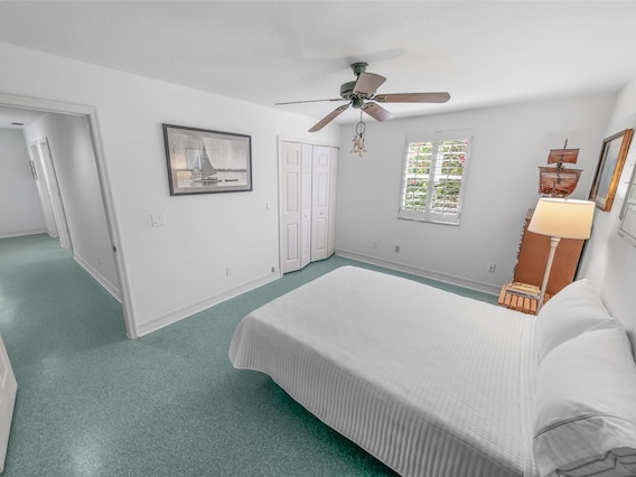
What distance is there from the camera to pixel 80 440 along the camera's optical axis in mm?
1561

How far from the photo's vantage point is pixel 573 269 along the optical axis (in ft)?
8.72

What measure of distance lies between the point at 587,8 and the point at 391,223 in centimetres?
314

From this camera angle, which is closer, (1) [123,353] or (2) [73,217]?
(1) [123,353]

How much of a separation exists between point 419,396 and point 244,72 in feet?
8.14

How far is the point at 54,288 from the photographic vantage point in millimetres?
3455

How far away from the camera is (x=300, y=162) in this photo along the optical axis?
13.1ft

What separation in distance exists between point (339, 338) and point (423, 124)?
3331mm

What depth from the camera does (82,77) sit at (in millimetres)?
1922

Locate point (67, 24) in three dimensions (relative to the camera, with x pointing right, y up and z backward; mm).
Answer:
(-1363, 1166, -1407)

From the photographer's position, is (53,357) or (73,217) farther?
(73,217)

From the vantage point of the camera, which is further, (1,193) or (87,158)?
(1,193)

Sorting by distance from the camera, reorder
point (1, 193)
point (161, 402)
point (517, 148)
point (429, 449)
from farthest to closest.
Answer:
point (1, 193), point (517, 148), point (161, 402), point (429, 449)

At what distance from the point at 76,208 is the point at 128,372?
9.91ft

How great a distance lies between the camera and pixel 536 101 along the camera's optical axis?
299cm

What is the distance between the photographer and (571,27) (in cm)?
147

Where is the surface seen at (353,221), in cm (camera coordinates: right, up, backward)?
(61, 31, -474)

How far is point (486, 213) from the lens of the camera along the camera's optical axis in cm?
352

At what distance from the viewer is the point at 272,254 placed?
3.87 meters

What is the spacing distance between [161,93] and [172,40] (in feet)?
3.08

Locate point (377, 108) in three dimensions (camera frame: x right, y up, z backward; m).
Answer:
(0.46, 1.01, -2.08)

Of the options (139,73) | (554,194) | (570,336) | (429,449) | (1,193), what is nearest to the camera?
(429,449)

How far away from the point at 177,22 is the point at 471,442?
95.2 inches
